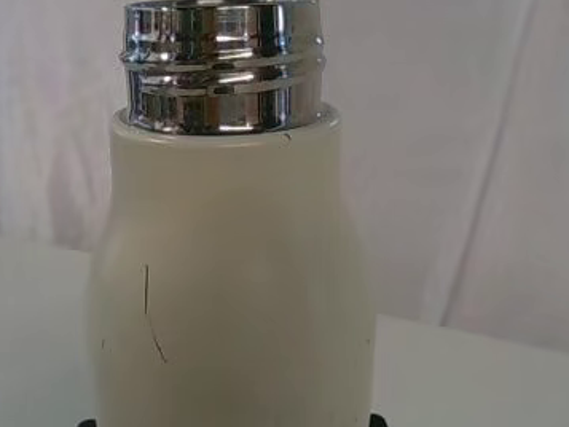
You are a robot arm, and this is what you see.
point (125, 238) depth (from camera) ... 118 mm
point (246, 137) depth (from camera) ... 111 mm
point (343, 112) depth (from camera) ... 526 mm
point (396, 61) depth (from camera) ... 501 mm
